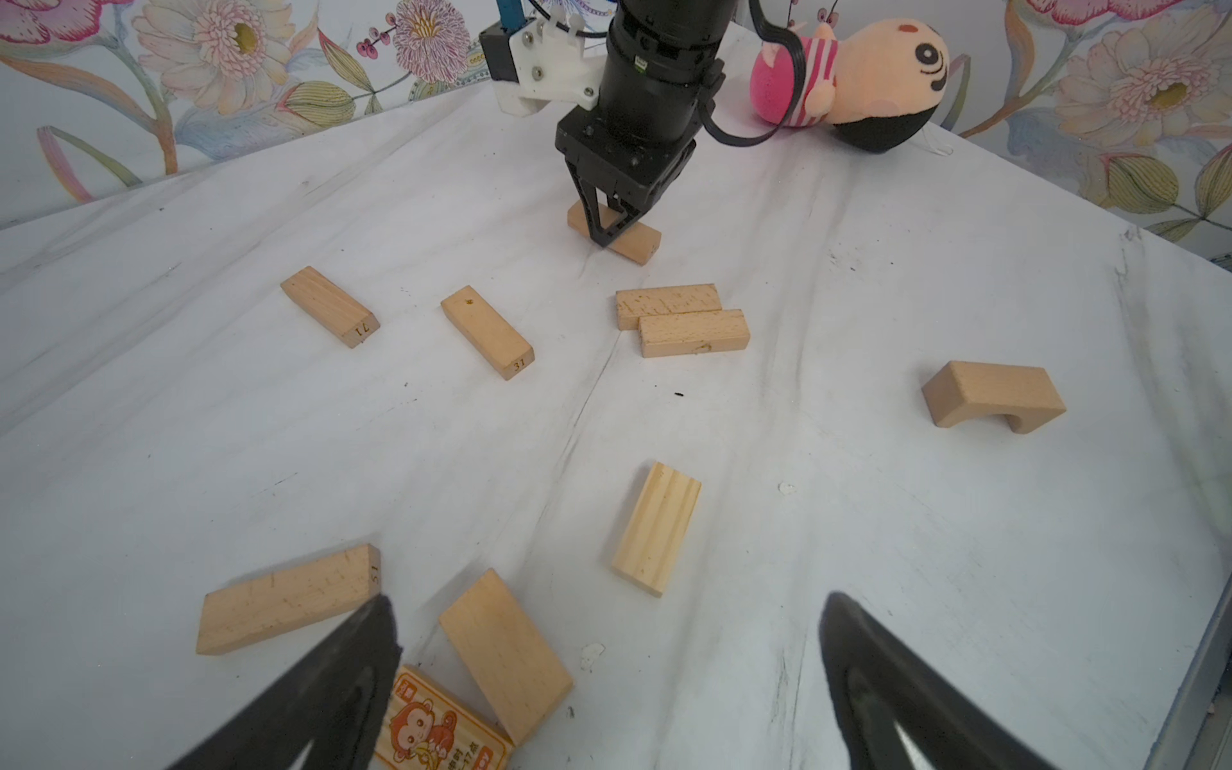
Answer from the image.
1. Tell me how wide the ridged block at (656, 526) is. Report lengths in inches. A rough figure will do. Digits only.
1
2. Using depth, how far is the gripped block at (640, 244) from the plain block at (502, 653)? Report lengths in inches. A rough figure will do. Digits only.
11
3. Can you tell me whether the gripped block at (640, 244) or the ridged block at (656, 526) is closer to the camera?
ridged block
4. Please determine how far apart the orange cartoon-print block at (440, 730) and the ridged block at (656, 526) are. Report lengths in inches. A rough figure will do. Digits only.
5
